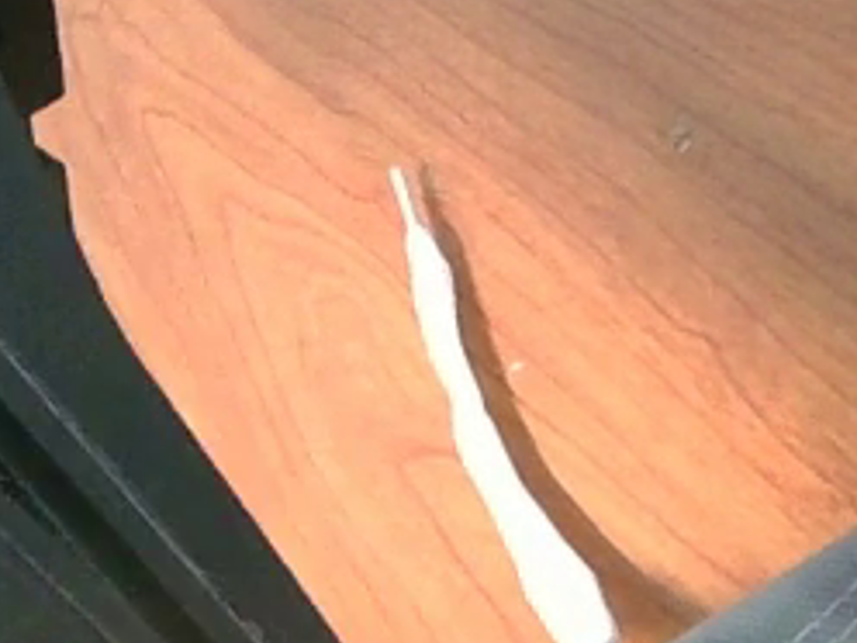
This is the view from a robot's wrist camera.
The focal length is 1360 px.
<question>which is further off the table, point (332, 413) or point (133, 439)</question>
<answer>It's point (133, 439).</answer>
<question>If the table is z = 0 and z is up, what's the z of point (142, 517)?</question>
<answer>It's 124 millimeters up.</answer>
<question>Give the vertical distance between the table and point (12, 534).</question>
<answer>It's 132 millimeters up.</answer>
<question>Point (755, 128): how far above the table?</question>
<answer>Its height is 0 millimeters.</answer>
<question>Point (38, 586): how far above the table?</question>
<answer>Its height is 130 millimeters.</answer>
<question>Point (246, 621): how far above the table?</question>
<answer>Its height is 116 millimeters.</answer>
